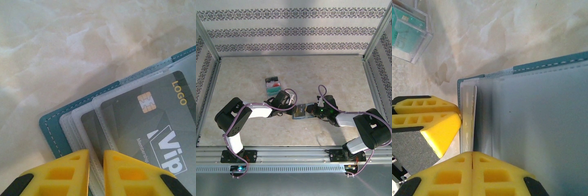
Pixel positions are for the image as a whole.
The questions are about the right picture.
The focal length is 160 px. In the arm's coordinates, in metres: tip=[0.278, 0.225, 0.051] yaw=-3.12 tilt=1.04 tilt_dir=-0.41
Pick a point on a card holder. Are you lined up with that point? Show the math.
Card holder: at (544, 122)
Going straight down, the gripper lands at: (513, 147)
Error right in the image: about 0.022 m
Error up in the image: about 0.022 m
Image right, in the arm's axes = (cos(yaw), sin(yaw)) = (cos(-3.12), sin(-3.12)) = (-1.000, -0.022)
Image up, in the arm's axes = (-sin(yaw), cos(yaw)) = (0.022, -1.000)
Move = error right * image right + error up * image up = 0.022 * (-1.000, -0.022) + 0.022 * (0.022, -1.000) = (-0.022, -0.022) m
Goal = tip + move = (0.278, 0.225) + (-0.022, -0.022) = (0.256, 0.203) m
Distance to move = sqrt((-0.022)^2 + (-0.022)^2) = 0.031 m
Lined up (within 0.02 m)? 0.031 >= 0.02, so no
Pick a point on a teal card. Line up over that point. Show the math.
Teal card: at (401, 24)
Going straight down, the gripper lands at: (513, 147)
Error right in the image: about -0.177 m
Error up in the image: about 0.132 m
Image right, in the arm's axes = (cos(yaw), sin(yaw)) = (cos(-3.12), sin(-3.12)) = (-1.000, -0.022)
Image up, in the arm's axes = (-sin(yaw), cos(yaw)) = (0.022, -1.000)
Move = error right * image right + error up * image up = -0.177 * (-1.000, -0.022) + 0.132 * (0.022, -1.000) = (0.180, -0.128) m
Goal = tip + move = (0.278, 0.225) + (0.180, -0.128) = (0.458, 0.097) m
Distance to move = sqrt(0.180^2 + (-0.128)^2) = 0.221 m
Lined up already (within 0.02 m)? 0.221 >= 0.02, so no
